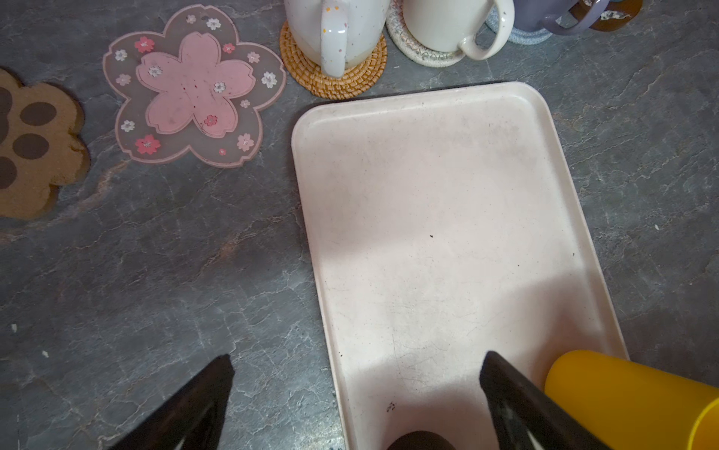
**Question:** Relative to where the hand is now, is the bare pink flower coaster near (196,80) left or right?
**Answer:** left

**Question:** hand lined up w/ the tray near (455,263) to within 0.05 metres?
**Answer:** Nope.

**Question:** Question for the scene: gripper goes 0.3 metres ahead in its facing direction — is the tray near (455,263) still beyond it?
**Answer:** Nope.

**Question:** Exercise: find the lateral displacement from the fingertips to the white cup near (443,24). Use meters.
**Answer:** 0.083 right

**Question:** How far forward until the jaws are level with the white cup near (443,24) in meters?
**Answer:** 0.221

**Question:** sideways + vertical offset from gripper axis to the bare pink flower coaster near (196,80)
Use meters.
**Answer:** 0.145 left, 0.093 up

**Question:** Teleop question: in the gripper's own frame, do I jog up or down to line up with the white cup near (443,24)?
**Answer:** up

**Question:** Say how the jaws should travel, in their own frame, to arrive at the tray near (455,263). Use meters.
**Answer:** 0.096 right, 0.051 down, 0.136 forward

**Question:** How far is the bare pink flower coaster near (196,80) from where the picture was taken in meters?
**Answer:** 0.233

